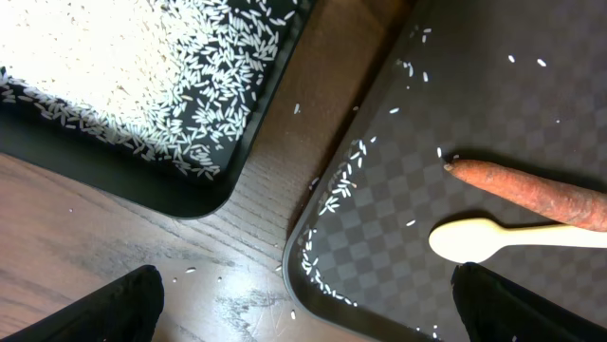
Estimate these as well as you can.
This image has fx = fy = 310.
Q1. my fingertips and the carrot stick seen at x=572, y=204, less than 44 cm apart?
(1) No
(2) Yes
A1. 2

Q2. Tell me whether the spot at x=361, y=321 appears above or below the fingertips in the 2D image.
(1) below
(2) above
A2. 1

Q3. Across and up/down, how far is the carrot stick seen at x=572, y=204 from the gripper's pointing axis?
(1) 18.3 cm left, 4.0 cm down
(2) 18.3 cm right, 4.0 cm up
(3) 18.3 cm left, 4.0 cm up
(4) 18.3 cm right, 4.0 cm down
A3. 4

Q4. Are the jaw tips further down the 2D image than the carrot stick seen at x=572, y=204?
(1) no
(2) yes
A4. 2

